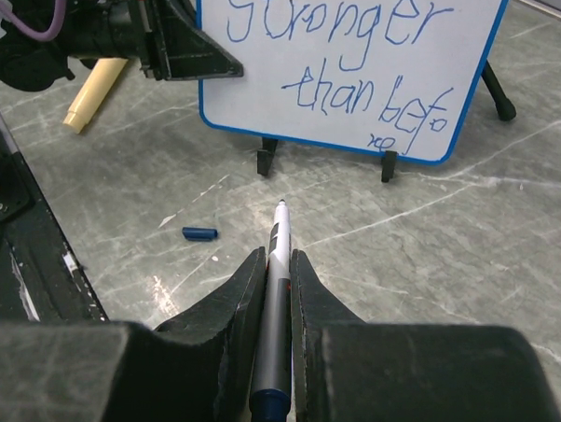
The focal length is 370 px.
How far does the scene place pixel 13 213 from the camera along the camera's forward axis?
0.50m

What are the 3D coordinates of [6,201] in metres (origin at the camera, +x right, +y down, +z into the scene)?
(-0.377, -0.013, 0.511)

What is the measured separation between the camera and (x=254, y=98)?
0.42 m

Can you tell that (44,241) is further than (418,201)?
Yes

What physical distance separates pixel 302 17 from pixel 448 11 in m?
0.14

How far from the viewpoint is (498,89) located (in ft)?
1.40

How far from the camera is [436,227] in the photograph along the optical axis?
0.40 metres

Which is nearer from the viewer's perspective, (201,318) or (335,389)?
(335,389)

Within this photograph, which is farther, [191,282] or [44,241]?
[44,241]

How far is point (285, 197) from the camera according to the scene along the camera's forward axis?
17.69 inches

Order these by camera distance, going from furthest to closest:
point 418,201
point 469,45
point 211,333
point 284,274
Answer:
point 418,201 > point 469,45 > point 284,274 > point 211,333

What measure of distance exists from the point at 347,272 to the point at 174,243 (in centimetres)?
20.8

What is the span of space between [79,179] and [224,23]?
0.30 meters

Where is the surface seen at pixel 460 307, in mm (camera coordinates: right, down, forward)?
(179, 96, 356)

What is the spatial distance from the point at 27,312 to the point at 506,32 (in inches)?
28.75

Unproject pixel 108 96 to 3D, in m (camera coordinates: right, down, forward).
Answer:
(-0.275, -0.183, 0.593)

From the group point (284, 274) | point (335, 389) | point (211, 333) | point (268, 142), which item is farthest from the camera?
point (268, 142)

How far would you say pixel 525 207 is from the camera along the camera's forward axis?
391mm

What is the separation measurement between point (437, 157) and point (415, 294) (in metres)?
0.16

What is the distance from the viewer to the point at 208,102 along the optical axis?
1.437 feet

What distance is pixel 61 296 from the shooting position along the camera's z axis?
0.44 meters

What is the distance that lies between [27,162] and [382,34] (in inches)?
20.80

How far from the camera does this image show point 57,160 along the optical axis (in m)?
0.55
